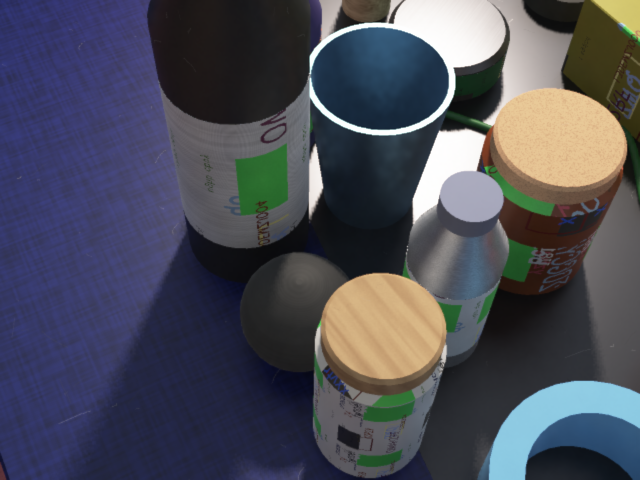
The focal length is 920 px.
At what distance from the camera does pixel [386, 202] appear? No need to be exact.
557 mm.
Which is closer to where the photo was taken from, the cup near [376, 97] or the jar near [552, 183]?
The jar.
camera distance: pixel [221, 317] less than pixel [479, 275]?
No.
Pixel [602, 439] is less than 340 mm from camera, true?
No.
How far off is the cup near [376, 97] from the jar near [552, 183]? No need to be exact.
144 mm.
How far does the ball near [288, 308] sit from the bottle near [460, 256]? No need to be exact.
97 mm.
Let me know the depth of pixel [634, 424]. No need to be exact.
468 mm.
What's the distance from my viewpoint to the ball near [288, 308]? No need to be exact.
484 mm.
